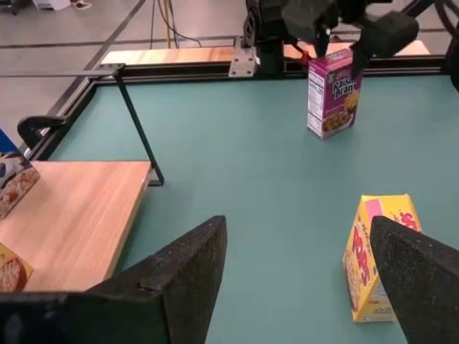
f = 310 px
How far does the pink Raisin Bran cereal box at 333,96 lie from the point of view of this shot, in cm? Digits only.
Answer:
45.9
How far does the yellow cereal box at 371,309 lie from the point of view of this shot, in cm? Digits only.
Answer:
28.7
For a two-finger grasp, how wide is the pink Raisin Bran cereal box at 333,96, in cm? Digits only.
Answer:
8.1
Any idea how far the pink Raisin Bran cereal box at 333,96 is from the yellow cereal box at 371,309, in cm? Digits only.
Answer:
29.6
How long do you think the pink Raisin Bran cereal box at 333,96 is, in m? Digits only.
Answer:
0.127
